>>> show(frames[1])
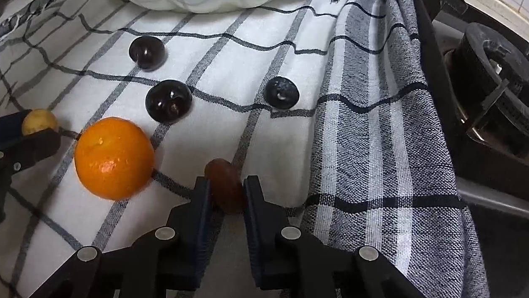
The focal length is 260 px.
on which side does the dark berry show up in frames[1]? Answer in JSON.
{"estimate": "left"}
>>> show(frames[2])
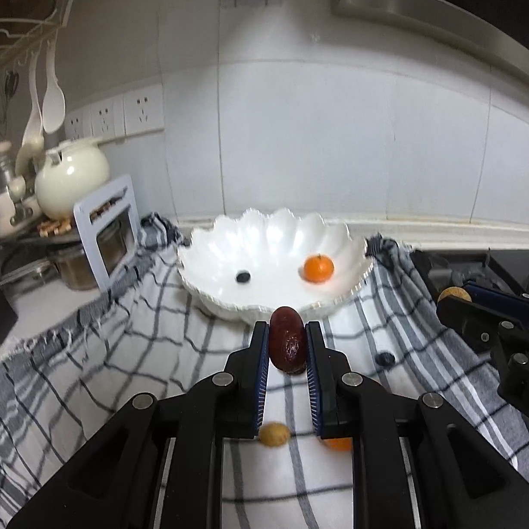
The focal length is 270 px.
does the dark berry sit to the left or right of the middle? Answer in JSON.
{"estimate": "right"}
